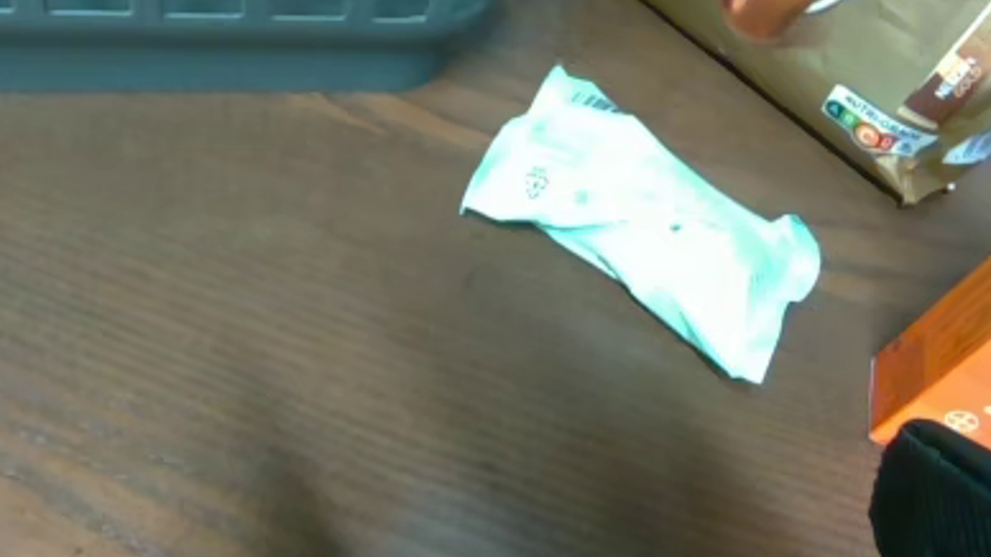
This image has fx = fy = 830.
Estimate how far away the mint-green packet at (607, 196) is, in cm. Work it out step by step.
Real size ≈ 11.7 cm
Edge pixels: (501, 131), (788, 308)
Size in pixels = √((788 - 501)² + (308 - 131)²) = 337 px
Depth = focal length · real size / size in pixels = 830 · 11.7 / 337 = 28.8 cm
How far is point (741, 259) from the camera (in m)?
0.28
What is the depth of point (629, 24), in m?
0.42
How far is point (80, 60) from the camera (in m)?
0.29
